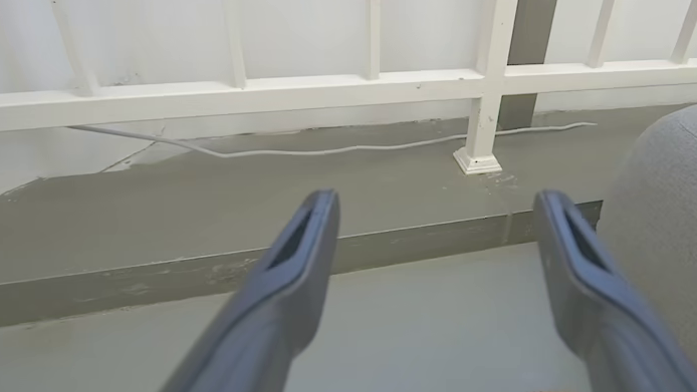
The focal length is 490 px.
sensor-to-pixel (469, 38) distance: 98.0 cm
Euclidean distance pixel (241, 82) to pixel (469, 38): 50.4 cm
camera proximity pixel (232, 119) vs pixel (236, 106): pixel (236, 106)
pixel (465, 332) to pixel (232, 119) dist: 59.2 cm
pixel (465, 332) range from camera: 67.8 cm
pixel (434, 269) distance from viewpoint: 77.3 cm
